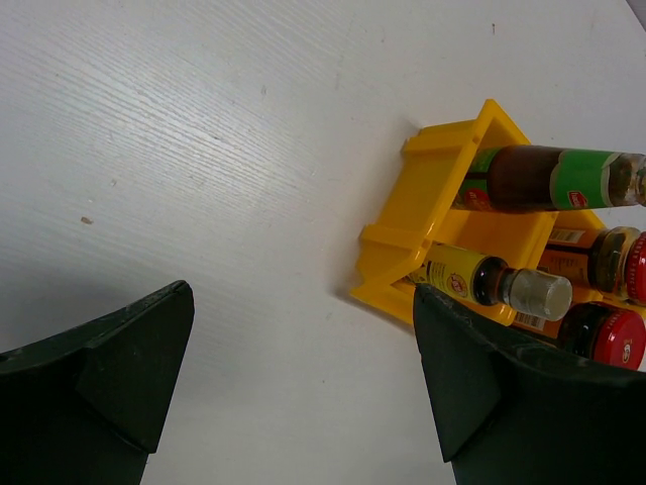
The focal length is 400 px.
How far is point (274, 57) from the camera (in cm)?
29.4
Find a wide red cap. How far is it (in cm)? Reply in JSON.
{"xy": [636, 263], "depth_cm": 31.8}
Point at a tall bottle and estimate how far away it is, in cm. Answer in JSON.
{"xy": [523, 177], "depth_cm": 27.1}
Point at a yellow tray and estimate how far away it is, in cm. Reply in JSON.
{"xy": [418, 216], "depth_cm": 29.9}
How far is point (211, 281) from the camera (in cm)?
29.3
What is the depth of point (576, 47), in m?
0.46
